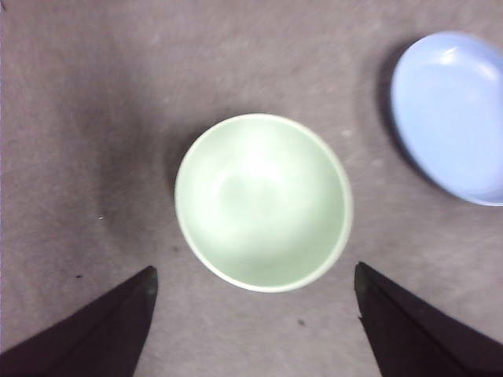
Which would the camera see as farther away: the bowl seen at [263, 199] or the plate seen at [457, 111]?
The plate.
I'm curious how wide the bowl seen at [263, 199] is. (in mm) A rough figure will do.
Around 139 mm across.
